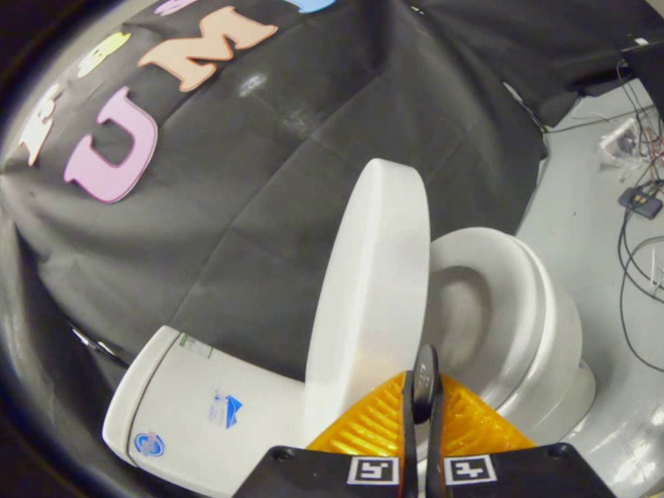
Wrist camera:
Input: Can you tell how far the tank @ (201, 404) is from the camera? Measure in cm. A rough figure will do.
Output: ~33 cm
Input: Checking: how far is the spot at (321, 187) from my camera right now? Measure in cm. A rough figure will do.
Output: ~73 cm
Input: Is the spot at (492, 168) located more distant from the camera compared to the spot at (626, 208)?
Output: yes
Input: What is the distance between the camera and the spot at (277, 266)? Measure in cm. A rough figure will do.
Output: ~72 cm
